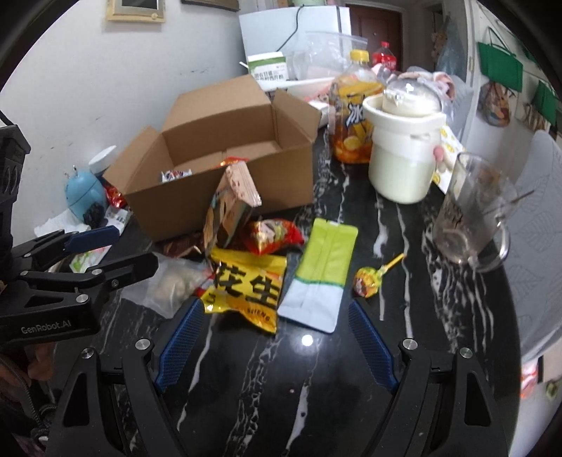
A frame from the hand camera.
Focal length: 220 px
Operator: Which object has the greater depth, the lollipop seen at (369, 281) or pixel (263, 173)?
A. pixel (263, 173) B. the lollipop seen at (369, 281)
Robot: A
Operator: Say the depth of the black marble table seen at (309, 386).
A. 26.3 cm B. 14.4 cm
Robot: B
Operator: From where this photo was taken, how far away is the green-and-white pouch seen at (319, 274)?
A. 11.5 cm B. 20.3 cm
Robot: B
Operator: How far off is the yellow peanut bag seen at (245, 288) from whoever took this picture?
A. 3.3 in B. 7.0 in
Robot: B
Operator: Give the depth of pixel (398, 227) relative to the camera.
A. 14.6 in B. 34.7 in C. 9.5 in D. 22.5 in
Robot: C
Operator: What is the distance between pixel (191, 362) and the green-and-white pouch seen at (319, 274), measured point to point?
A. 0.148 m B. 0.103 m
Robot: A
